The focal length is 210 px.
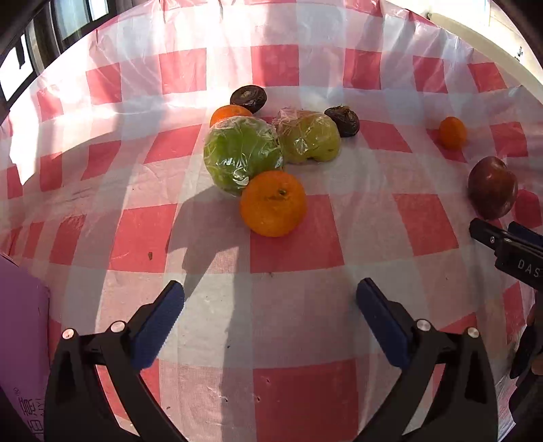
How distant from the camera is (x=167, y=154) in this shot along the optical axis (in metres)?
0.182

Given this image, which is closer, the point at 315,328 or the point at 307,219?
the point at 315,328

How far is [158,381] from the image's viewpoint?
8.5 cm

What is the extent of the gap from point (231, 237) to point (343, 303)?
8.0 centimetres

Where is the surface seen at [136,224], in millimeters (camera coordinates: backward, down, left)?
(-142, 0, 106)

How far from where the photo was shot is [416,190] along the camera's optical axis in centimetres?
15.1

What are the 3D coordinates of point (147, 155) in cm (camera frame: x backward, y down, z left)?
(-18.5, -7.2, 13.0)

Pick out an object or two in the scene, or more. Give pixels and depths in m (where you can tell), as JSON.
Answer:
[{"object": "orange", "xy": [229, 113]}, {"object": "purple box", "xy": [20, 339]}, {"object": "wrapped green fruit", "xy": [242, 154], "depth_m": 0.123}]

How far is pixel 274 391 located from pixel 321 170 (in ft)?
0.518

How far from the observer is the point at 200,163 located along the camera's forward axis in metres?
0.171

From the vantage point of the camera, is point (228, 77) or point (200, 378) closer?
point (200, 378)

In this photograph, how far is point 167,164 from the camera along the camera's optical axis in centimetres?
17.4

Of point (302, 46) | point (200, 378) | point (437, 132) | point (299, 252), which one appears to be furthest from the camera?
point (437, 132)

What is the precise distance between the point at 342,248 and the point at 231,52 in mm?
228

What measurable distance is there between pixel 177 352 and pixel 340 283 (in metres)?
0.105

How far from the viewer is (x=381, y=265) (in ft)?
0.393

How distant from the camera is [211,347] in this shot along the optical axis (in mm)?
99

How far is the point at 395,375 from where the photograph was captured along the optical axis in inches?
3.25
